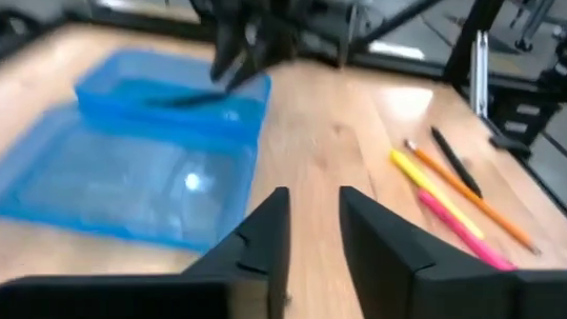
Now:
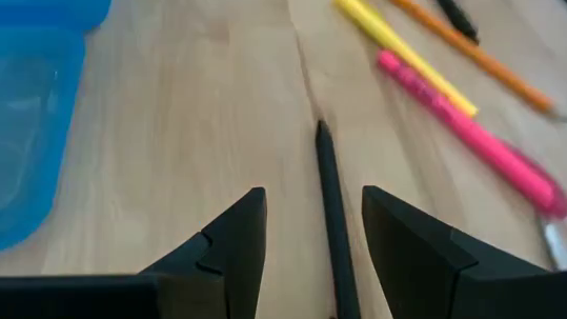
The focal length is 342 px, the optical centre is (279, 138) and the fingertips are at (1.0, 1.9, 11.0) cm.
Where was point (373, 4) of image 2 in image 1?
[415, 163]
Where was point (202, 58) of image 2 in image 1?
[313, 176]
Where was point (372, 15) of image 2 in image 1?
[414, 168]
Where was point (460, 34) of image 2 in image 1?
[470, 190]
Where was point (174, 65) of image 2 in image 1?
[296, 176]
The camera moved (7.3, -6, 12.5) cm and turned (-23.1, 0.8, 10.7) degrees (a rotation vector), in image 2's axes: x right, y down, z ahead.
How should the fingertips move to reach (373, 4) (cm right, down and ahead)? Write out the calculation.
In image 1: (415, 163)
Lens distortion: small
With the camera's turn undone = (415, 163) rotated by (23.1, -0.8, -10.7) degrees = (408, -6)
Shift in x = 408 - 373 = 35 px
Pixels from centre = 408 - 279 = 129 px
Depth = (focal length * move right - pixels from centre * move ahead) / shift = (342 * 7.3 - 129 * 12.5) / 35 = (2496.6 - 1612.5) / 35 = 884.1 / 35 = 25.3 cm
Right of the camera = (x - centre x) * depth / focal length = (373 - 279) * 25.3 / 342 = 7.0 cm
Down from the camera = (y - centre y) * depth / focal length = (4 - 138) * 25.3 / 342 = -9.9 cm
From the fingertips = (right, down, depth) - fingertips = (7.0, -9.9, 25.3) - (1.0, 1.9, 11.0) = (6.0, -11.8, 14.3) cm
Is that point where the fingertips would close? no
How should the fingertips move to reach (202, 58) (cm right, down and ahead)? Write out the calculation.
In image 1: (313, 176)
Lens distortion: small
With the camera's turn undone = (313, 176) rotated by (23.1, -0.8, -10.7) degrees = (303, 29)
Shift in x = 303 - 202 = 101 px
Pixels from centre = 303 - 279 = 24 px
Depth = (focal length * move right - pixels from centre * move ahead) / shift = (342 * 7.3 - 24 * 12.5) / 101 = (2496.6 - 300) / 101 = 2196.6 / 101 = 21.7 cm
Right of the camera = (x - centre x) * depth / focal length = (202 - 279) * 21.7 / 342 = -4.9 cm
Down from the camera = (y - centre y) * depth / focal length = (58 - 138) * 21.7 / 342 = -5.1 cm
From the fingertips = (right, down, depth) - fingertips = (-4.9, -5.1, 21.7) - (1.0, 1.9, 11.0) = (-5.9, -7.0, 10.7) cm
Is that point where the fingertips would close? no
